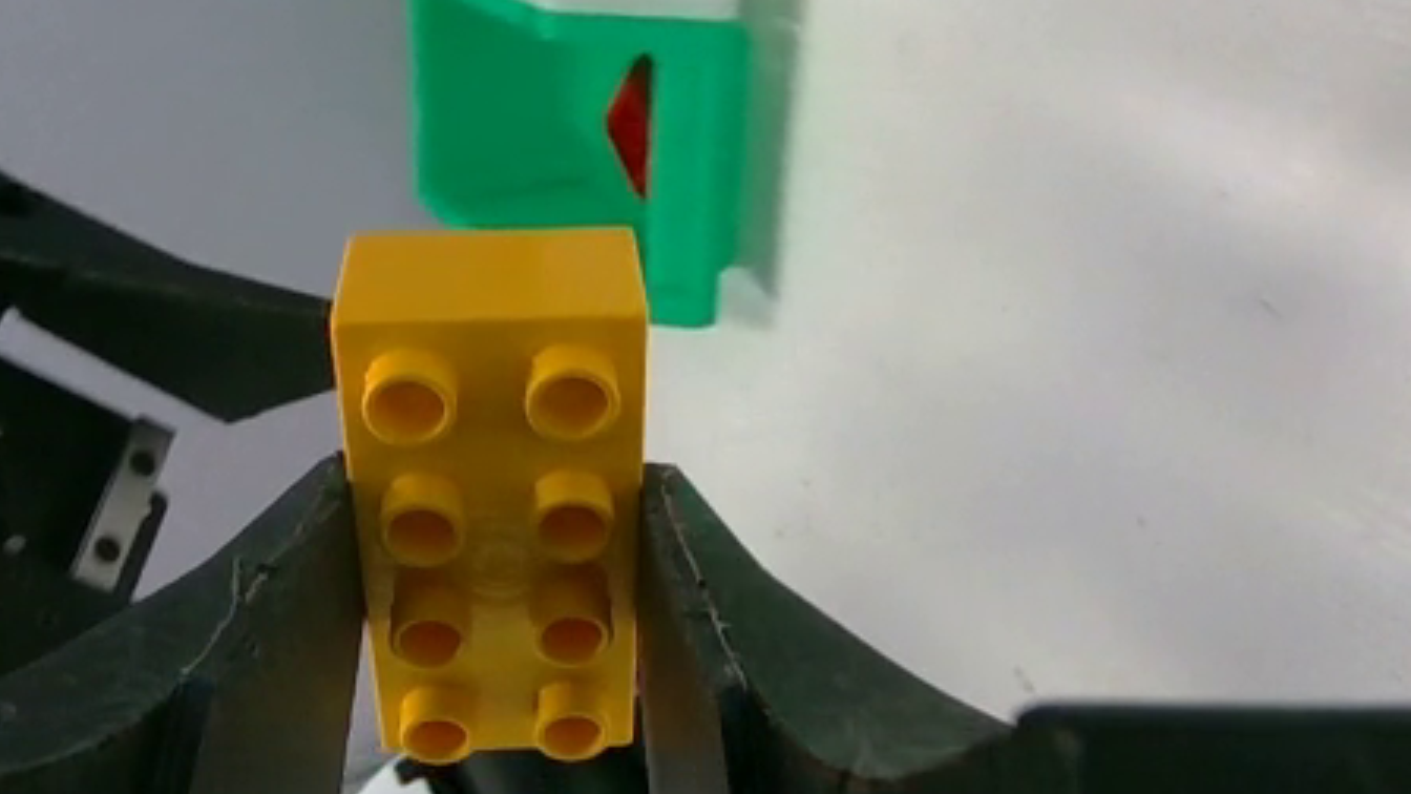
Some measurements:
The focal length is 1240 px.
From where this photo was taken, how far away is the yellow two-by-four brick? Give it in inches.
Around 4.8 inches
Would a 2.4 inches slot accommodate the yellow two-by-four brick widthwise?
Yes
